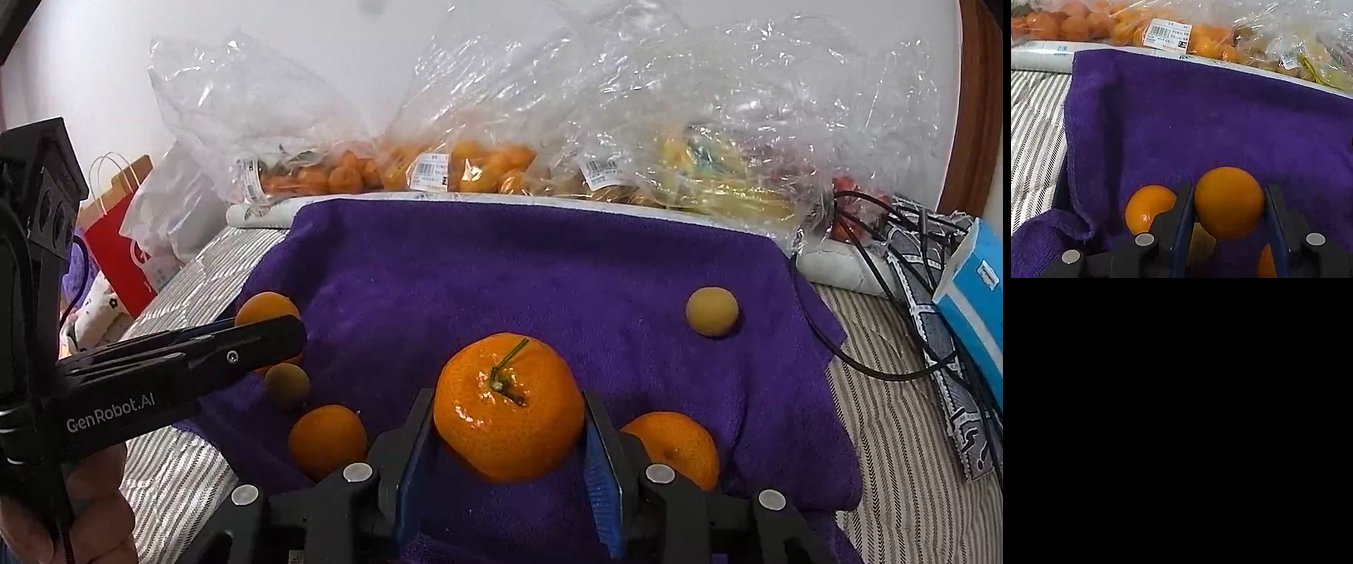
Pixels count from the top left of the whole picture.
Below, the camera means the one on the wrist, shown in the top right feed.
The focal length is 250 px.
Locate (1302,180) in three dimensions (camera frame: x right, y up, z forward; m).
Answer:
(0.103, -0.038, 0.195)

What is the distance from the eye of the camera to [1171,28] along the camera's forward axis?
27.7 centimetres

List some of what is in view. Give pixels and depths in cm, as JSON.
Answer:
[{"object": "purple towel", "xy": [1213, 115], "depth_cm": 22.8}]

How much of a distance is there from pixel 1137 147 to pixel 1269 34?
22.4 centimetres

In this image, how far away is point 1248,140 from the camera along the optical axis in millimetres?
216

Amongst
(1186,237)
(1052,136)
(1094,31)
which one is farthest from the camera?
(1094,31)

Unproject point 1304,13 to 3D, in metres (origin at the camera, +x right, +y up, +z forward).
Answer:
(0.164, 0.176, 0.282)

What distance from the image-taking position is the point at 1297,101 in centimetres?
24.8

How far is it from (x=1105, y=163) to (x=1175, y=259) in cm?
9.6

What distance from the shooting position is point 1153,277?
0.070m

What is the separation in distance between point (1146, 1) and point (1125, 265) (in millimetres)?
300

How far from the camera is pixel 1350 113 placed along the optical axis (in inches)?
10.01

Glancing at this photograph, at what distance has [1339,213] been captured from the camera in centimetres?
17.5

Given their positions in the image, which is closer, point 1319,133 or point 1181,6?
point 1319,133

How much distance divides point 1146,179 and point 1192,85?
10.2 cm

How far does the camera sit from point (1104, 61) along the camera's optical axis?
7.92 inches

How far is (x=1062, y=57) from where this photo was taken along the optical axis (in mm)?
225

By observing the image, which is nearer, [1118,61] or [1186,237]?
[1186,237]
